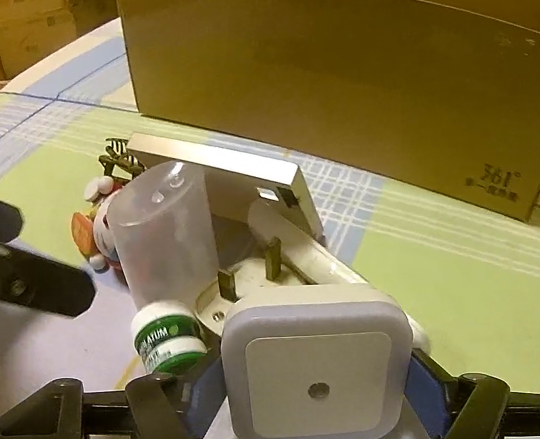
Q1. I'd like to know the distance between pixel (381, 276) and pixel (490, 369).
[A] 5 centimeters
[B] 8 centimeters
A1. [B] 8 centimeters

Q2. Say the depth of pixel (471, 284).
[A] 42 centimeters
[B] 12 centimeters
[C] 80 centimeters
[D] 22 centimeters
A2. [D] 22 centimeters

Q3. Which is more close to camera, pixel (490, 369) or pixel (338, 4)?
[A] pixel (338, 4)
[B] pixel (490, 369)
A3. [B] pixel (490, 369)

Q4. Say how far pixel (434, 34) is from pixel (449, 217).
[A] 55 centimeters
[B] 12 centimeters
[C] 25 centimeters
[D] 5 centimeters
A4. [B] 12 centimeters

Q5. What distance separates pixel (471, 284) from pixel (338, 4)?
[A] 18 centimeters
[B] 70 centimeters
[C] 28 centimeters
[D] 44 centimeters
A5. [A] 18 centimeters

Q6. Pixel (38, 428) — depth?
[A] 11 centimeters
[B] 7 centimeters
A6. [B] 7 centimeters

Q7. Depth to pixel (434, 34), please.
[A] 37 centimeters
[B] 12 centimeters
[C] 7 centimeters
[D] 21 centimeters
A7. [D] 21 centimeters

